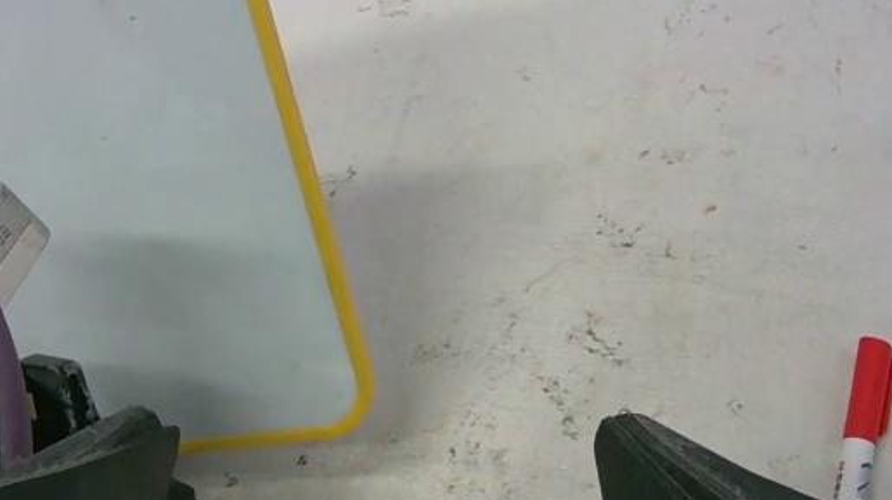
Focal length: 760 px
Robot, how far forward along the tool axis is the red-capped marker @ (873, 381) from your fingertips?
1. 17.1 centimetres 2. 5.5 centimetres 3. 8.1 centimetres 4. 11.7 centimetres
3
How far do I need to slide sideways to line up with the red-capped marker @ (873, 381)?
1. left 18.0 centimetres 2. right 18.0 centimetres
2
